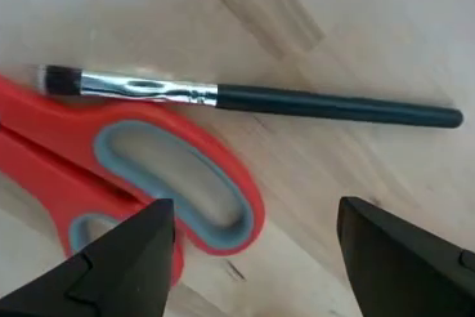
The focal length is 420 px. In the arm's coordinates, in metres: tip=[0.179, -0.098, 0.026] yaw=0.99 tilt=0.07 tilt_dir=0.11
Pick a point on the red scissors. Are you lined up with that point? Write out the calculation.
Red scissors: pixel (106, 172)
Spot straight below the gripper: (251, 159)
Error right in the picture ~ -0.048 m
Error up in the picture ~ 0.000 m
Picture right, in the arm's axes = (cos(yaw), sin(yaw)) = (cos(0.99), sin(0.99)) = (0.549, 0.836)
Picture up, in the arm's axes = (-sin(yaw), cos(yaw)) = (-0.836, 0.549)
Move = error right * picture right + error up * picture up = -0.048 * (0.549, 0.836) + 0.000 * (-0.836, 0.549) = (-0.026, -0.040) m
Target = tip + move = (0.179, -0.098) + (-0.026, -0.040) = (0.153, -0.138) m
Distance to move = sqrt((-0.026)**2 + (-0.040)**2) = 0.048 m
Lined up (within 0.02 m)? 0.048 >= 0.02, so no
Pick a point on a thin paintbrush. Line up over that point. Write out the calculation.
Thin paintbrush: pixel (254, 94)
Spot straight below the gripper: (251, 159)
Error right in the picture ~ 0.000 m
Error up in the picture ~ 0.024 m
Picture right, in the arm's axes = (cos(yaw), sin(yaw)) = (cos(0.99), sin(0.99)) = (0.549, 0.836)
Picture up, in the arm's axes = (-sin(yaw), cos(yaw)) = (-0.836, 0.549)
Move = error right * picture right + error up * picture up = 0.000 * (0.549, 0.836) + 0.024 * (-0.836, 0.549) = (-0.020, 0.013) m
Target = tip + move = (0.179, -0.098) + (-0.020, 0.013) = (0.159, -0.085) m
Distance to move = sqrt((-0.020)**2 + 0.013**2) = 0.024 m
Lined up before the move (within 0.02 m)? 0.024 >= 0.02, so no
